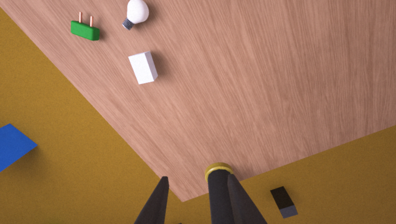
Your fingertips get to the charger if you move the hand 201 mm to the left, 109 mm up and 244 mm forward.
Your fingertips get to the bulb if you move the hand 101 mm to the left, 132 mm up and 234 mm forward.
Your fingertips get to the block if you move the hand 100 mm to the left, 43 mm up and 228 mm forward.
